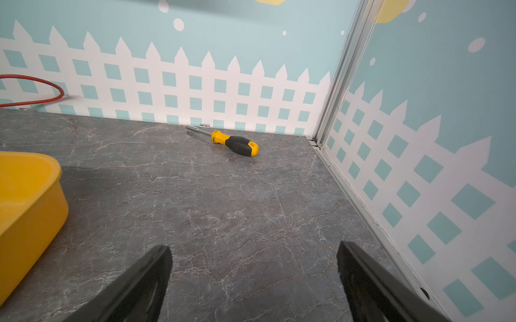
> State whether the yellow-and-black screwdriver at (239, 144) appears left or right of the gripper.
left
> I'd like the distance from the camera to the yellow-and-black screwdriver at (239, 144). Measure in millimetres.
377 millimetres
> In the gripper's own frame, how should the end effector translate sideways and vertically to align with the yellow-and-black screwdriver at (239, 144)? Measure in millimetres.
34 millimetres to the left, 61 millimetres down
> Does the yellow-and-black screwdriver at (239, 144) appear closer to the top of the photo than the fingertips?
yes
